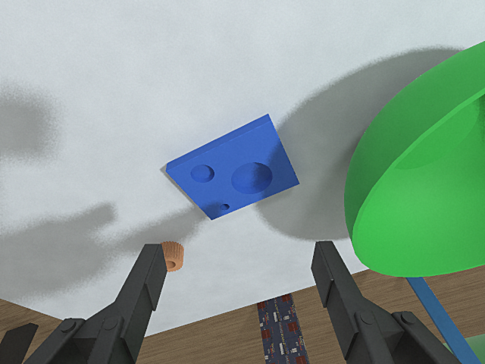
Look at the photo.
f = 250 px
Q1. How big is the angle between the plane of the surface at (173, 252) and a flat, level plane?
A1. 89 degrees.

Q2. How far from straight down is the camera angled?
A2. 42 degrees.

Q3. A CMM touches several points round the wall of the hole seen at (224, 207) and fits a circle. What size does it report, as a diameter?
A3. 0.008 metres.

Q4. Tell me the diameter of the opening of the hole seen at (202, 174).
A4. 0.018 metres.

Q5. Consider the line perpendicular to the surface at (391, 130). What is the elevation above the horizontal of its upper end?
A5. 16 degrees.

